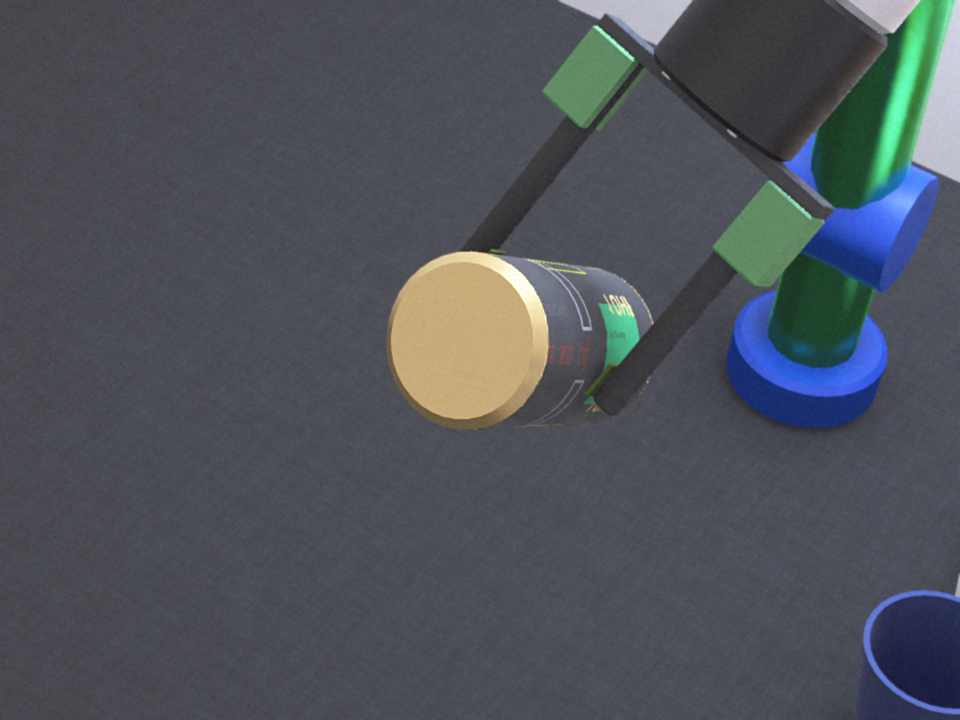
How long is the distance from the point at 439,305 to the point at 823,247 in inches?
18.02

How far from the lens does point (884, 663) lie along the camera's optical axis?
3.678 feet

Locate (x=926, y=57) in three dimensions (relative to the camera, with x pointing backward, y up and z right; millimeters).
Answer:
(-1111, 156, 230)

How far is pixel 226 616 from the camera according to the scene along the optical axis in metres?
1.145

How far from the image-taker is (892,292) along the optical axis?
4.540 ft

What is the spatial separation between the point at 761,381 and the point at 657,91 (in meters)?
0.314

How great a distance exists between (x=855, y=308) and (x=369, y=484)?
298 mm

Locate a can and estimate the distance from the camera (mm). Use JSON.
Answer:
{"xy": [510, 340], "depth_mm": 787}

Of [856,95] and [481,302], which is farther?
[856,95]

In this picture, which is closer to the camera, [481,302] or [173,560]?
[481,302]

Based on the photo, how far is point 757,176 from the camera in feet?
4.774

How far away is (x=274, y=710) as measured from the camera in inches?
43.51

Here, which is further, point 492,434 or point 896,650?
point 492,434

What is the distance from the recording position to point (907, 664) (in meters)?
1.127

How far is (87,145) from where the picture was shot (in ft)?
4.628

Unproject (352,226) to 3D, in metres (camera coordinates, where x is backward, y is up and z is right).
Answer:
(-1.379, 0.085, -0.081)

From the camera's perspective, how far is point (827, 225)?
1.196 m

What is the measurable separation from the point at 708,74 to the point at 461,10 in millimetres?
794
